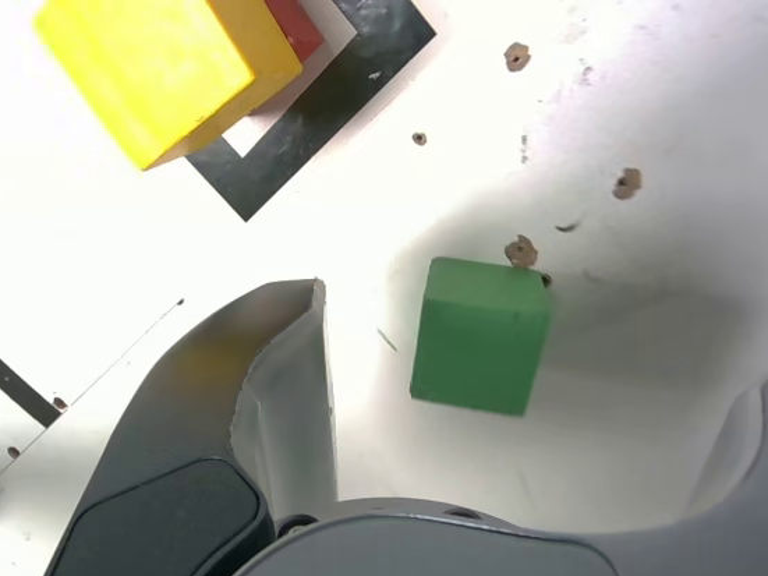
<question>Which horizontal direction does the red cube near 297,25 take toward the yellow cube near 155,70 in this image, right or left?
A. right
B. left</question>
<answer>B.</answer>
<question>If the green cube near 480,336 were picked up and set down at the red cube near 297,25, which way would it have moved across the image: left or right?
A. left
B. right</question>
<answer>A.</answer>
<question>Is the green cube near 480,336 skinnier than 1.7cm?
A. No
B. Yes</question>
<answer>A.</answer>
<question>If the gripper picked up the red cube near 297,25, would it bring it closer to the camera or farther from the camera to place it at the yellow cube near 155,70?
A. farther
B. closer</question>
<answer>B.</answer>
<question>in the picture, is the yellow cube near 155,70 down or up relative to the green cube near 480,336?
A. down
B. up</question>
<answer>B.</answer>
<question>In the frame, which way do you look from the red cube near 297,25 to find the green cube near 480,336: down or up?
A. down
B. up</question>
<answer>A.</answer>
